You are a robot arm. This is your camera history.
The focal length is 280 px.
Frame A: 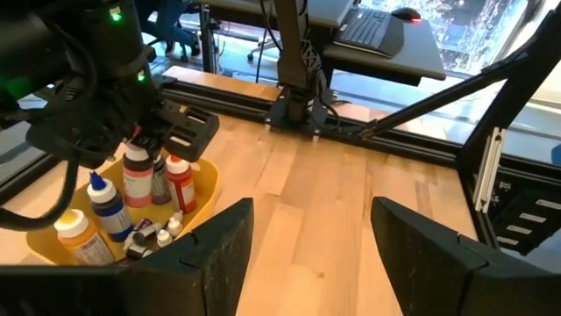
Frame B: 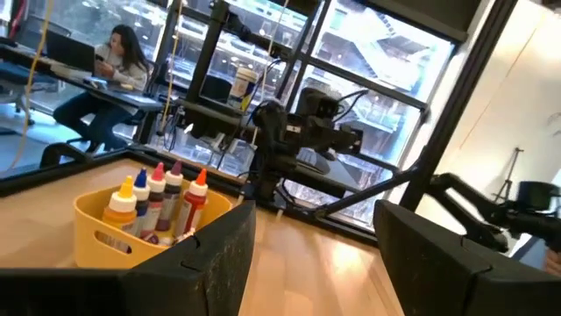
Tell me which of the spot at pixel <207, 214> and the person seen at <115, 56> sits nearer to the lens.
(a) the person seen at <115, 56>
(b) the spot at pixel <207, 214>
(b)
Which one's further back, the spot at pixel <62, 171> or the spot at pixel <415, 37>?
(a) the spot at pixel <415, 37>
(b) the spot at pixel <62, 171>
(a)
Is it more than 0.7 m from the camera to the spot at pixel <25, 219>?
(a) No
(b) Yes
(a)
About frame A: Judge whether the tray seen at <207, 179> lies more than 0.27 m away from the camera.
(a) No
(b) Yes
(b)
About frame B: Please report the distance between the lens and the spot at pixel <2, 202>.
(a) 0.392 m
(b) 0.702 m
(a)
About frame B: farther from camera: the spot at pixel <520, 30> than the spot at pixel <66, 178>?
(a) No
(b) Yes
(b)
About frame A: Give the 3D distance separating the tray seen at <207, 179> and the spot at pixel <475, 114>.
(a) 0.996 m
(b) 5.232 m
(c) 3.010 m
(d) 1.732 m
(c)
